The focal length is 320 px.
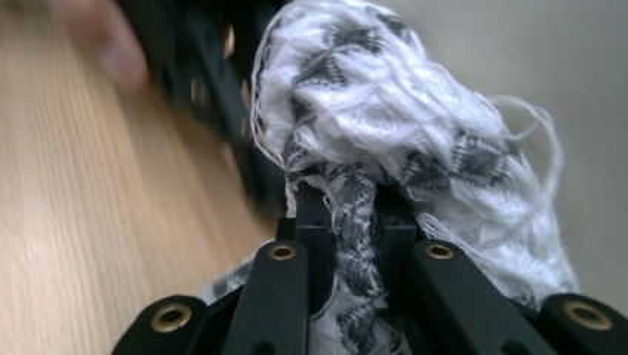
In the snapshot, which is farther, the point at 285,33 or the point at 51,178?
the point at 51,178

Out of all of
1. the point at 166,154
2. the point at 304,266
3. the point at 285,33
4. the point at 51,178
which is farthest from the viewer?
the point at 166,154

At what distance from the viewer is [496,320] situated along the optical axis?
5.1 centimetres

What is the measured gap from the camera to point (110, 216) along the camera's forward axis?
0.439 ft

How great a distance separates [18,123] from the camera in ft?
0.473

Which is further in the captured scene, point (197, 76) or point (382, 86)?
point (197, 76)

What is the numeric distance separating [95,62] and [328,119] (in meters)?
0.170

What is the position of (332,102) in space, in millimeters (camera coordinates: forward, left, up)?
(78, -5, 18)

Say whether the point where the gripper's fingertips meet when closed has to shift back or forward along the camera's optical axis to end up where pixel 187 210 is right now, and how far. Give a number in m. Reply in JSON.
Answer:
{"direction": "forward", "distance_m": 0.034}

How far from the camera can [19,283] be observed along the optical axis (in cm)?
11.1

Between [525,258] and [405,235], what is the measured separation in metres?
0.036

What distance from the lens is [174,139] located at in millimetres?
167

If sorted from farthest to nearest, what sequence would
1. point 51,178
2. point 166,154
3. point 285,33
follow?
point 166,154 → point 51,178 → point 285,33

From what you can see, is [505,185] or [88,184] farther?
[88,184]

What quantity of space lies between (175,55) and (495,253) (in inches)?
5.33

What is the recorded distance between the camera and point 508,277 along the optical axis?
0.083 m

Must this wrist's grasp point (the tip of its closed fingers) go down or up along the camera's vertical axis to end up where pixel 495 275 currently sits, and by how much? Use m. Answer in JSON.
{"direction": "down", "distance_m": 0.019}

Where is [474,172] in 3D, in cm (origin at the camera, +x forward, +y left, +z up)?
(7.9, -3.9, 0.1)

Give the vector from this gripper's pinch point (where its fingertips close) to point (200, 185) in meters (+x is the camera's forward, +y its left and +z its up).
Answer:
(0.044, 0.064, 0.002)

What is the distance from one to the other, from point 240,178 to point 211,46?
0.211ft

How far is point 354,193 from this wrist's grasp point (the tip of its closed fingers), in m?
0.030

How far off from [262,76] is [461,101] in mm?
51

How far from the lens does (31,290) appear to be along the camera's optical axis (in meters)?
0.111

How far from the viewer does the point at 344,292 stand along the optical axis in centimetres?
7.9

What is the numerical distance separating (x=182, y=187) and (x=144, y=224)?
0.024 metres

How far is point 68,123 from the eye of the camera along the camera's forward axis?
0.501 feet

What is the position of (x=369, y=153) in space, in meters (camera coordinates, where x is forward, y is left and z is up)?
(0.078, -0.014, 0.006)
